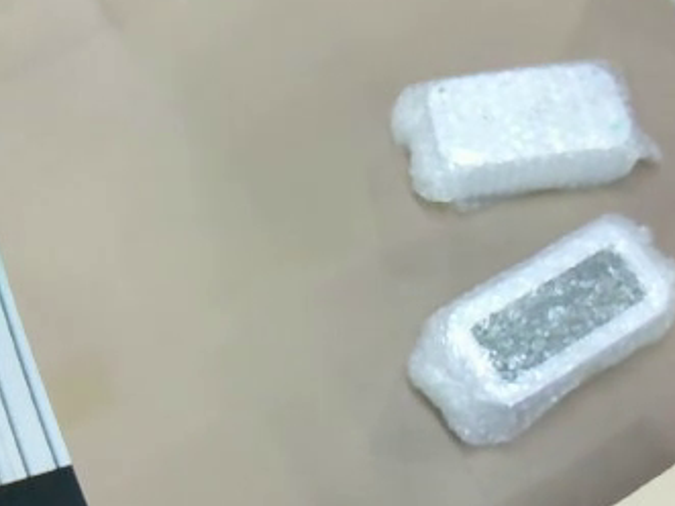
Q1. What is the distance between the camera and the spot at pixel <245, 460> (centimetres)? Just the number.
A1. 45.5

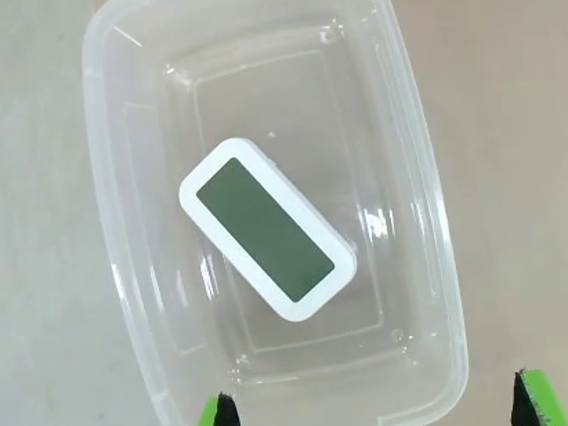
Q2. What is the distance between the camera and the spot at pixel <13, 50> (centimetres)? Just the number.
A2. 140.5

